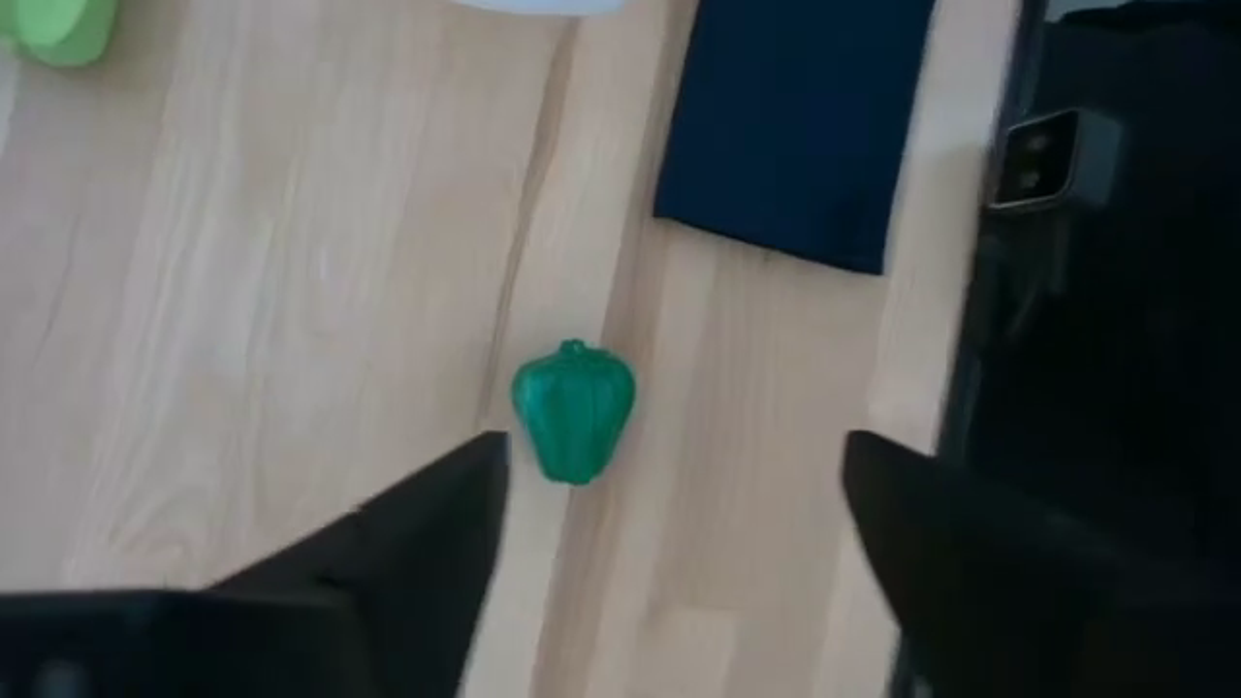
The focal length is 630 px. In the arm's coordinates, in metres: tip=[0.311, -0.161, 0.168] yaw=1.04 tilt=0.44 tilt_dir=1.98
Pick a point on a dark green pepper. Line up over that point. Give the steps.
Dark green pepper: pixel (574, 386)
Spot straight below the gripper: (550, 403)
Gap right in the image ≈ 0.011 m
Gap up in the image ≈ 0.007 m
Image right, in the arm's axes = (cos(yaw), sin(yaw)) = (cos(1.04), sin(1.04)) = (0.506, 0.862)
Image up, in the arm's axes = (-sin(yaw), cos(yaw)) = (-0.862, 0.506)
Move = gap right × image right + gap up × image up = 0.011 × (0.506, 0.862) + 0.007 × (-0.862, 0.506) = (0.000, 0.013) m
Target = tip + move = (0.311, -0.161) + (0.000, 0.013) = (0.311, -0.148) m
Length of the move = √(0.000² + 0.013²) = 0.013 m
Lined up before the move (within 0.02 m)? 0.013 < 0.02, so yes
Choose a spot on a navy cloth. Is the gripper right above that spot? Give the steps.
Navy cloth: pixel (799, 80)
Spot straight below the gripper: (550, 403)
Gap right in the image ≈ 0.118 m
Gap up in the image ≈ 0.148 m
Image right, in the arm's axes = (cos(yaw), sin(yaw)) = (cos(1.04), sin(1.04)) = (0.506, 0.862)
Image up, in the arm's axes = (-sin(yaw), cos(yaw)) = (-0.862, 0.506)
Move = gap right × image right + gap up × image up = 0.118 × (0.506, 0.862) + 0.148 × (-0.862, 0.506) = (-0.068, 0.177) m
Target = tip + move = (0.311, -0.161) + (-0.068, 0.177) = (0.243, 0.016) m
Length of the move = √((-0.068)² + 0.177²) = 0.190 m
Lined up (within 0.02 m)? 0.190 ≥ 0.02, so no
